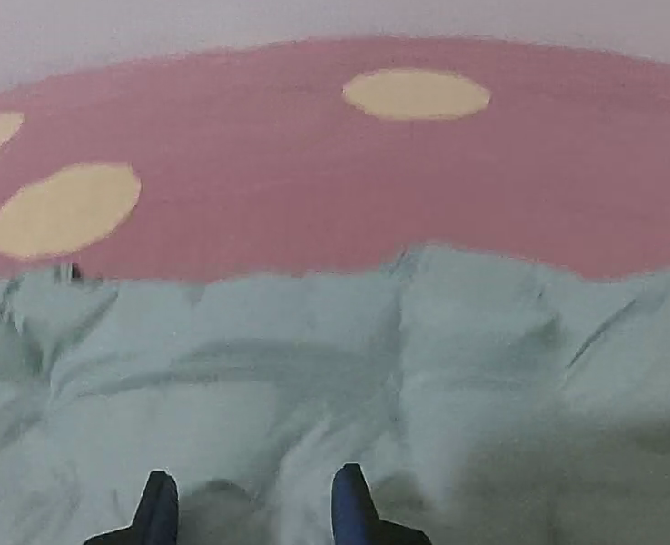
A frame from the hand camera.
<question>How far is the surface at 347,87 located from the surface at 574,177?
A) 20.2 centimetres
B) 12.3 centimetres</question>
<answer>A</answer>
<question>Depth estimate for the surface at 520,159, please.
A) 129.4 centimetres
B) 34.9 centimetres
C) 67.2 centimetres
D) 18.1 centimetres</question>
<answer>B</answer>
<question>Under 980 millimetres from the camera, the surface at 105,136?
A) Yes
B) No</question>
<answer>A</answer>
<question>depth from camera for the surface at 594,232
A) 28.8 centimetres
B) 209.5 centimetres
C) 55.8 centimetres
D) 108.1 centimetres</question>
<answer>A</answer>
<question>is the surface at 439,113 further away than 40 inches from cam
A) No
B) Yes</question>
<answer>A</answer>
